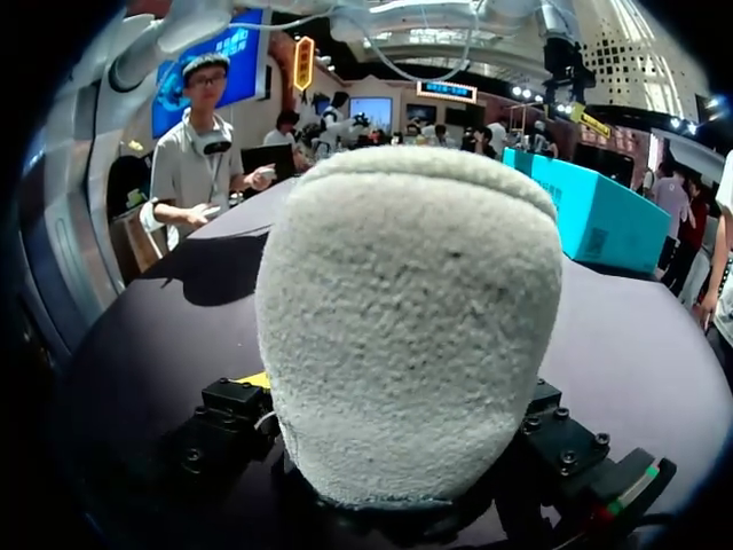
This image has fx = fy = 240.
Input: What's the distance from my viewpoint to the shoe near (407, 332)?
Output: approximately 1.6 in
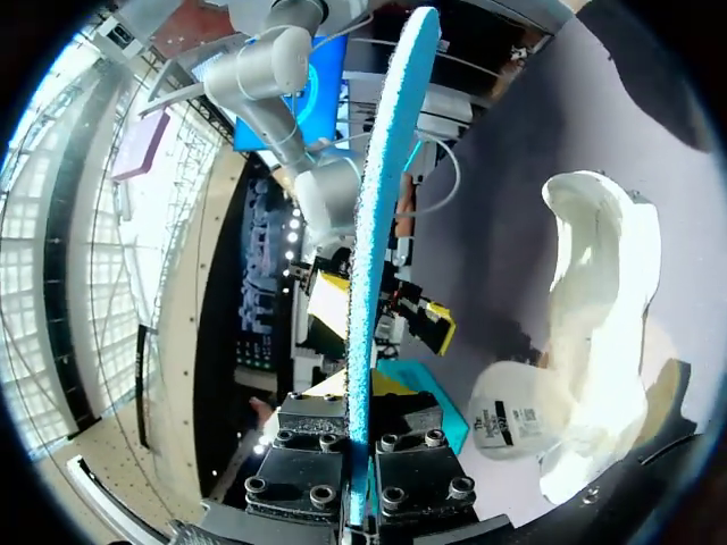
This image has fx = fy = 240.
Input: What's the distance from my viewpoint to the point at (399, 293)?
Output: approximately 8.5 in
